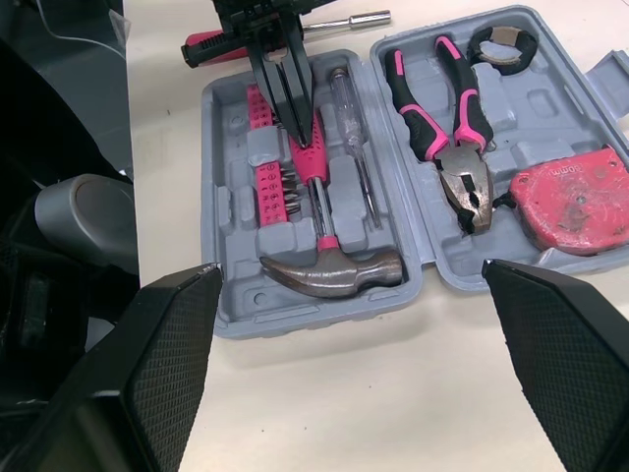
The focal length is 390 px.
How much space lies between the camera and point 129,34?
385mm

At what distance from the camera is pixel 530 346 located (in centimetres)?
8.1

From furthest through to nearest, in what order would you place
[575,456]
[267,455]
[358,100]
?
[358,100]
[267,455]
[575,456]

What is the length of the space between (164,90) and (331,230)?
0.216 meters

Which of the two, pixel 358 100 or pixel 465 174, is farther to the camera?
pixel 358 100

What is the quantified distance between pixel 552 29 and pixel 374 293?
268 mm

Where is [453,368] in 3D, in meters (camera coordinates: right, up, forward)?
(0.072, -0.068, 0.200)

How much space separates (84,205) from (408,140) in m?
0.293

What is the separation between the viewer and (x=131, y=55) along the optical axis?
0.370 metres

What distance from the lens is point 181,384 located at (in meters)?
0.073

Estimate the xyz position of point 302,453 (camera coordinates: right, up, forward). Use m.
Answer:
(-0.007, -0.109, 0.194)

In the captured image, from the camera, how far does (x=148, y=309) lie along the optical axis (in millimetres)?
70

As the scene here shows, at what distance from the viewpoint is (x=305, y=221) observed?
0.784 feet

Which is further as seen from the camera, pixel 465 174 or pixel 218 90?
pixel 218 90

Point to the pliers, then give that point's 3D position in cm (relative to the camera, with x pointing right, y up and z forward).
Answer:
(463, 171), at (8.6, 3.9, 22.4)

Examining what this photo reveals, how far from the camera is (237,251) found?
0.243 metres

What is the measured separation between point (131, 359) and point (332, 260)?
0.549 feet

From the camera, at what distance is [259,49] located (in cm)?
24.1

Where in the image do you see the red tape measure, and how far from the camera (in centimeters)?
(569,202), 21.0 centimeters
